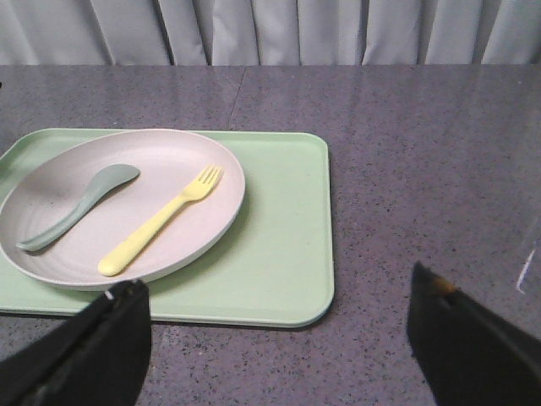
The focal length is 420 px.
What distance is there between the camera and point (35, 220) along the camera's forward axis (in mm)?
402

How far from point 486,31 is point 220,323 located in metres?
0.613

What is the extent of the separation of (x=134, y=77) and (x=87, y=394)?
0.671 m

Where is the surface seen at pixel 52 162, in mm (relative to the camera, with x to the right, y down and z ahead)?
(-228, -32, 445)

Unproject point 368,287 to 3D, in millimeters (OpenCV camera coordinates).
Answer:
(82, 77, 341)

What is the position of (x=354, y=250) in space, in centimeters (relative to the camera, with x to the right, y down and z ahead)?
(7.7, 5.1, 37.2)

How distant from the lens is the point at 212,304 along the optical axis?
12.98 inches

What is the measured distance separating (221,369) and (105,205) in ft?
0.714

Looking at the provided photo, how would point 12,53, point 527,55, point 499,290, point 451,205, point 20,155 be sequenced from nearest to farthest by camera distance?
point 499,290 → point 451,205 → point 20,155 → point 527,55 → point 12,53

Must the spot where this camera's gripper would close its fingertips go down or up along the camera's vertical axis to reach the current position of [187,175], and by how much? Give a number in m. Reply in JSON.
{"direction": "up", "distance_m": 0.052}

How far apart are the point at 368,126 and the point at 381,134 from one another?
2.3cm

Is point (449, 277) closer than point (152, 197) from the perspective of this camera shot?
Yes

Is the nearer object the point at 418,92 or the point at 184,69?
the point at 418,92

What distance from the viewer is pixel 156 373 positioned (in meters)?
0.290

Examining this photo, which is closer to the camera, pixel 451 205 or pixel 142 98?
pixel 451 205

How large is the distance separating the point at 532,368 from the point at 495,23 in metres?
0.702

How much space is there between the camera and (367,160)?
480 mm

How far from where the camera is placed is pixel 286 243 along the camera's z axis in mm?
379

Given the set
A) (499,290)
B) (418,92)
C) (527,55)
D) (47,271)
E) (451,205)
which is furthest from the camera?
(527,55)

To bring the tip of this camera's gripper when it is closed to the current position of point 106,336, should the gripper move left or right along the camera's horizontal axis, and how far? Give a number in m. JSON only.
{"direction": "left", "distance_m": 0.038}

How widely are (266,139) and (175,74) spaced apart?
268 millimetres

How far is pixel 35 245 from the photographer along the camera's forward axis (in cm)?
36.8

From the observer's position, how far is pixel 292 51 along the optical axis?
698mm

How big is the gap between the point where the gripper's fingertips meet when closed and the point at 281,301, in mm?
220

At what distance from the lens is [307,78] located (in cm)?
66.0

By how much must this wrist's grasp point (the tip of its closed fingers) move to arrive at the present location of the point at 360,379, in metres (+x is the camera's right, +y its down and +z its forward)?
(0.059, 0.093, 0.165)

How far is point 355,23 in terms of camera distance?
667 millimetres
